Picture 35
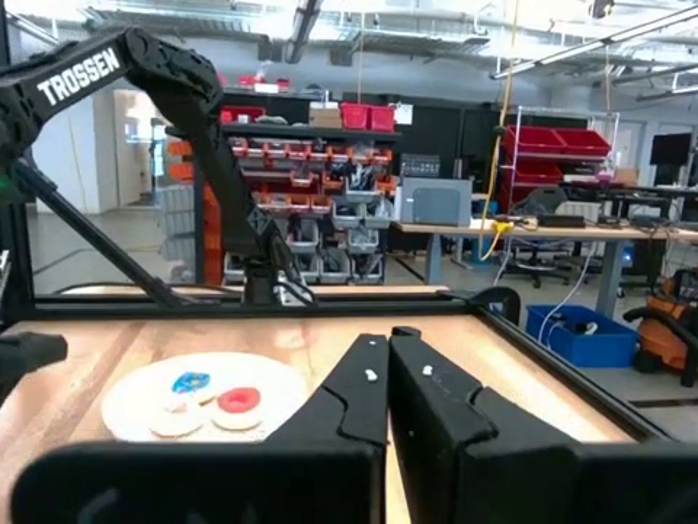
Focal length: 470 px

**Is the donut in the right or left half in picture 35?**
Left.

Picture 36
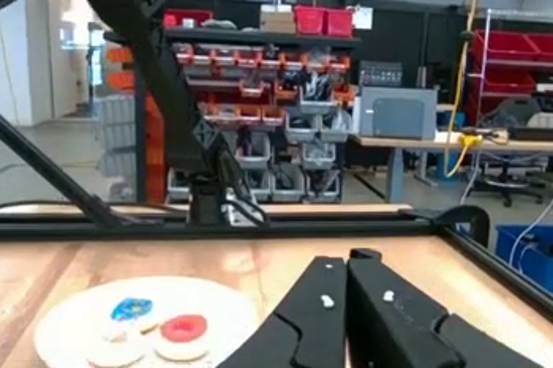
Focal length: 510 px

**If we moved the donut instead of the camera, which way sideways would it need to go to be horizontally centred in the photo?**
Right.

